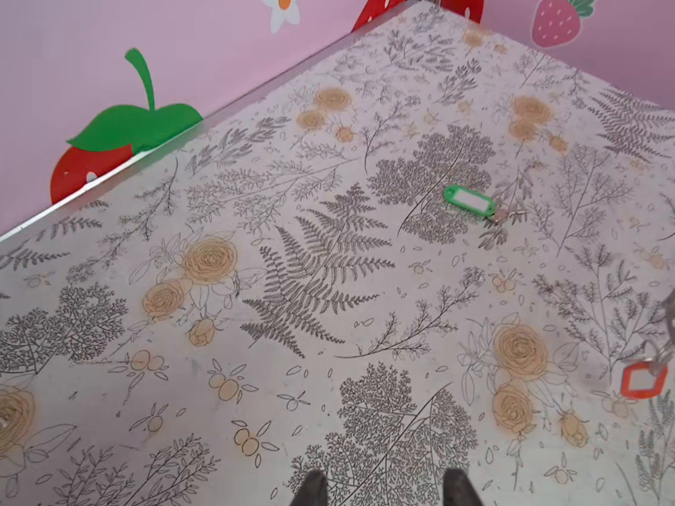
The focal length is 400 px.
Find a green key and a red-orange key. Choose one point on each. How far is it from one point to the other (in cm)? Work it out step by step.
Green key: pixel (469, 202), depth ~ 35.7 cm
Red-orange key: pixel (642, 379), depth ~ 28.3 cm
Gap in the image plane ~ 16.6 cm
Depth gap = 35.7 - 28.3 = 7.4 cm
Total distance = sqrt(gap in the image plane**2 + depth gap**2) = sqrt(16.6**2 + 7.4**2) = 18.2 cm
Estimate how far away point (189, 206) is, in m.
0.332
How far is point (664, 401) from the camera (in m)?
0.276
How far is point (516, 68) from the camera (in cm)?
49.3
